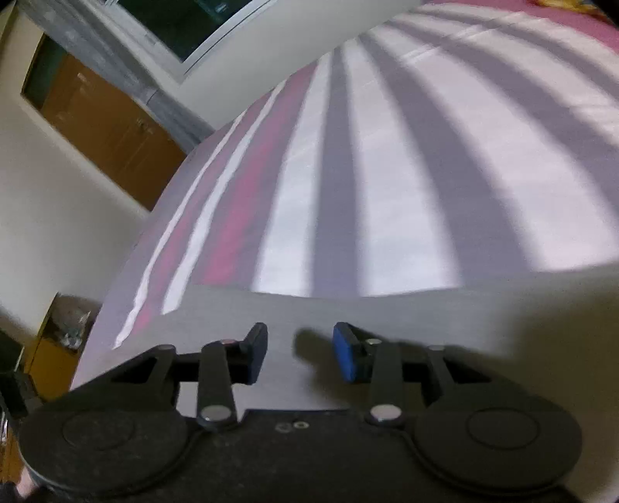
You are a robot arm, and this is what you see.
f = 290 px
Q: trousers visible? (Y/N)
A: N
Q: At which pixel can you see a wooden door, and how far away, in cm?
A: (112, 132), 170.1 cm
